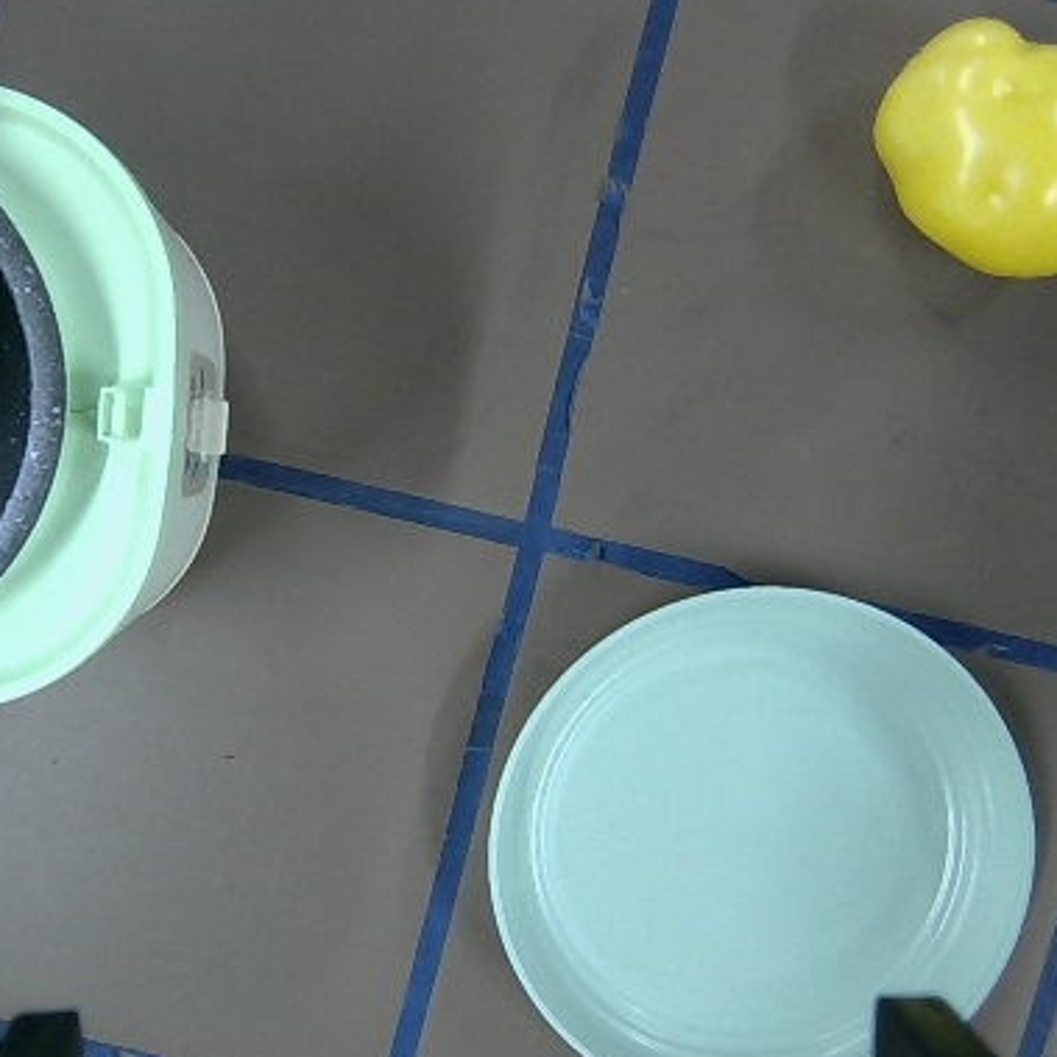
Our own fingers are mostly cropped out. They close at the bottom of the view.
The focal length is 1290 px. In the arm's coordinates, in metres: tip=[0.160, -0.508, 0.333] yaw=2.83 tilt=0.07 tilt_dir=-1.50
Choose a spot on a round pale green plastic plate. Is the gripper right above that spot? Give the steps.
Round pale green plastic plate: at (762, 815)
Spot straight below the gripper: (432, 689)
Offset right in the picture ~ 0.125 m
Offset up in the picture ~ -0.049 m
Picture right, in the arm's axes = (cos(yaw), sin(yaw)) = (cos(2.83), sin(2.83)) = (-0.952, 0.307)
Picture up, in the arm's axes = (-sin(yaw), cos(yaw)) = (-0.307, -0.952)
Move = offset right * picture right + offset up * picture up = 0.125 * (-0.952, 0.307) + (-0.049) * (-0.307, -0.952) = (-0.104, 0.085) m
New position = tip + move = (0.160, -0.508) + (-0.104, 0.085) = (0.056, -0.423) m
Distance to move = sqrt((-0.104)**2 + 0.085**2) = 0.134 m
Lined up (within 0.02 m)? 0.134 >= 0.02, so no
